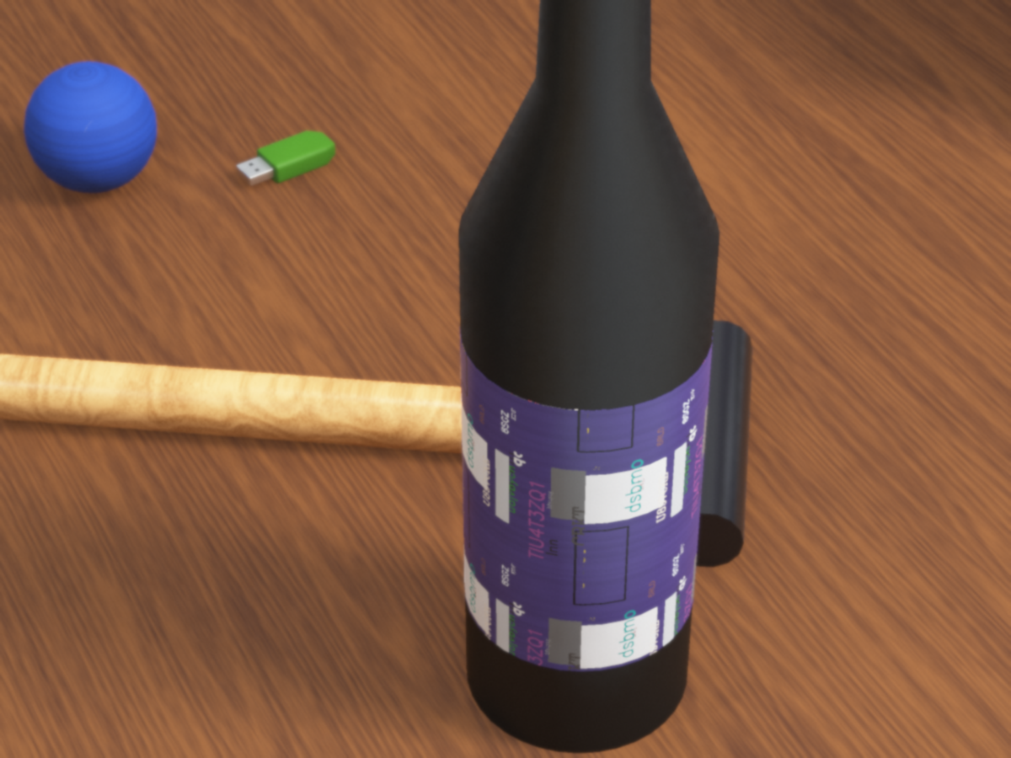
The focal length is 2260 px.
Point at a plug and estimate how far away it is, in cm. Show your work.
Location: (288, 158)
Endpoints: (240, 176), (332, 142)
Size in the image = sqrt((332 - 240)^2 + (176 - 142)^2) = 98 px
Actual size ≈ 4.5 cm
Distance from the camera = focal length * actual size / size in the image = 2260 * 4.5 / 98 = 103.8 cm
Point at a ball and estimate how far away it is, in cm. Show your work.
Location: (90, 127)
Endpoints: (43, 80), (137, 174)
Size in the image = sqrt((137 - 43)^2 + (174 - 80)^2) = 133 px
Actual size ≈ 5.6 cm
Distance from the camera = focal length * actual size / size in the image = 2260 * 5.6 / 133 = 95.2 cm
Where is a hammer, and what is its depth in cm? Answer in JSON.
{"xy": [357, 414], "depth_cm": 84.6}
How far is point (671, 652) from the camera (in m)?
0.74
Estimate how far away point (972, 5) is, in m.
1.11
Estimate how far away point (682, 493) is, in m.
0.69
